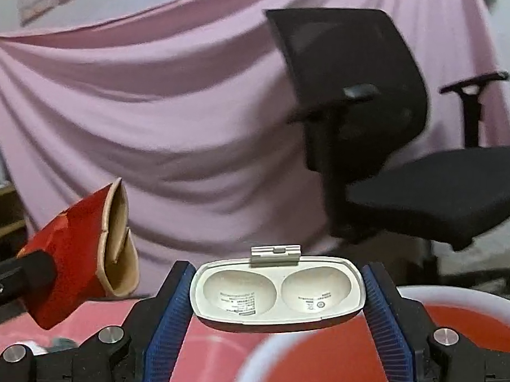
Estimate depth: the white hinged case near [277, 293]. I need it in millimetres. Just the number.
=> 108
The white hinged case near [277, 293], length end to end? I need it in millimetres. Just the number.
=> 57
